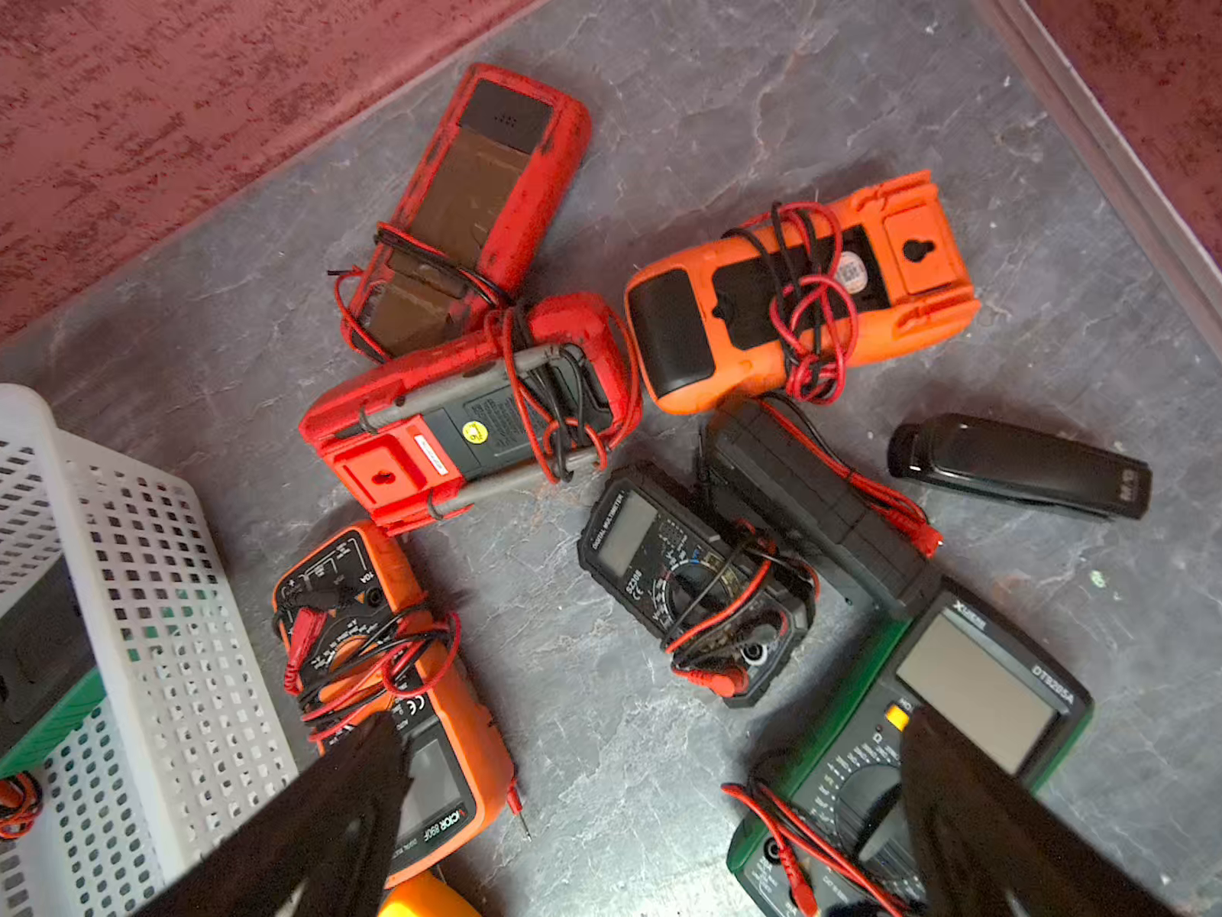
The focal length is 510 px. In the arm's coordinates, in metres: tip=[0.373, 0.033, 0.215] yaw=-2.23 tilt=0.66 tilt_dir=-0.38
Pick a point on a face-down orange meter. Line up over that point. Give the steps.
Face-down orange meter: at (799, 293)
Where the gripper would land: (712, 621)
Offset right in the picture: about 0.045 m
Offset up in the picture: about 0.143 m
Picture right, in the arm's axes = (cos(yaw), sin(yaw)) = (cos(-2.23), sin(-2.23)) = (-0.612, -0.790)
Picture up, in the arm's axes = (-sin(yaw), cos(yaw)) = (0.790, -0.612)
Move = offset right * picture right + offset up * picture up = 0.045 * (-0.612, -0.790) + 0.143 * (0.790, -0.612) = (0.085, -0.123) m
Target = tip + move = (0.373, 0.033) + (0.085, -0.123) = (0.458, -0.090) m
Length of the move = sqrt(0.085^2 + (-0.123)^2) = 0.150 m
Lined up before the move (within 0.02 m)? 0.150 >= 0.02, so no
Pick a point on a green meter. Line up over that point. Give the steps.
Green meter: at (972, 691)
Where the gripper would land: (712, 621)
Offset right in the picture: about 0.117 m
Offset up in the picture: about -0.030 m
Picture right, in the arm's axes = (cos(yaw), sin(yaw)) = (cos(-2.23), sin(-2.23)) = (-0.612, -0.790)
Picture up, in the arm's axes = (-sin(yaw), cos(yaw)) = (0.790, -0.612)
Move = offset right * picture right + offset up * picture up = 0.117 * (-0.612, -0.790) + (-0.030) * (0.790, -0.612) = (-0.095, -0.074) m
Target = tip + move = (0.373, 0.033) + (-0.095, -0.074) = (0.278, -0.041) m
Length of the move = sqrt((-0.095)^2 + (-0.074)^2) = 0.120 m
Lined up before the move (within 0.02 m)? 0.120 >= 0.02, so no
